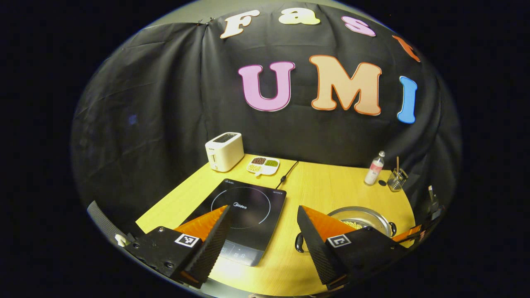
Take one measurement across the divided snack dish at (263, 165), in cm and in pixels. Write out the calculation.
Physical size ≈ 15.5 cm
Opposite edges: (248, 164), (278, 168)
Apparent size = sqrt((278 - 248)^2 + (168 - 164)^2) = 30 px
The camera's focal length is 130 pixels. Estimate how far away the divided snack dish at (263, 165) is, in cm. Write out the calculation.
Depth = focal length * physical size / apparent size = 130 * 15.5 / 30 = 67.2 cm
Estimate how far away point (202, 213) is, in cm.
33.2
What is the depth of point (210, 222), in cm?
10.0
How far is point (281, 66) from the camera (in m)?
0.494
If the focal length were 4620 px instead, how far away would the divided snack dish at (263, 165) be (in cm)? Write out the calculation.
Depth = focal length * physical size / apparent size = 4620 * 15.5 / 30 = 2387.0 cm
